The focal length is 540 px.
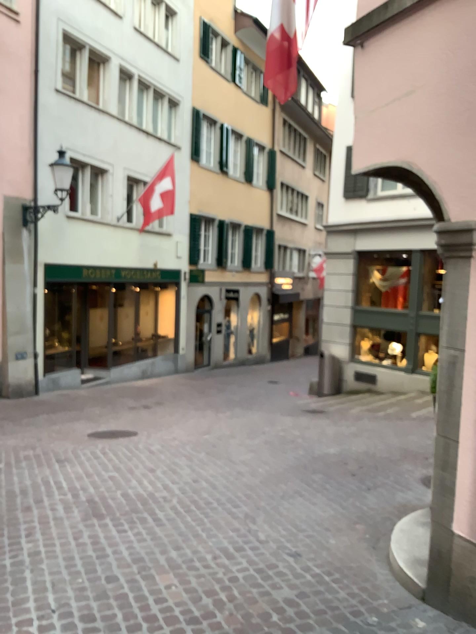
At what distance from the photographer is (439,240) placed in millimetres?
3020

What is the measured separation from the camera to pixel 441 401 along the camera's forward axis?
3117 mm

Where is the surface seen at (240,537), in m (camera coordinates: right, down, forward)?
(0.01, 1.66, 4.00)

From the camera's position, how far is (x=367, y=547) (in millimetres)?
3947

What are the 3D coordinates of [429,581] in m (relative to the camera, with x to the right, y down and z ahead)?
(1.15, 1.61, 3.24)

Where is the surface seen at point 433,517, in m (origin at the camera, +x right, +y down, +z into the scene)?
(1.14, 1.19, 3.15)

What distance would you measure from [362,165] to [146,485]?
3.36m

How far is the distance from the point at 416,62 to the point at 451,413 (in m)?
2.13

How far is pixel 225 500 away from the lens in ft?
15.5

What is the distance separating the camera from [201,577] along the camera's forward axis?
11.2ft

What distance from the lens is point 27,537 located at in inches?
150

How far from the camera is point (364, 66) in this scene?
3787mm

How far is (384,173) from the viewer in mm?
3508

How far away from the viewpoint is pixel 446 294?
118 inches

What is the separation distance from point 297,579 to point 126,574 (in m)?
1.09

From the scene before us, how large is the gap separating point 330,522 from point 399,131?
119 inches

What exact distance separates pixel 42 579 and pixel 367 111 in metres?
3.73
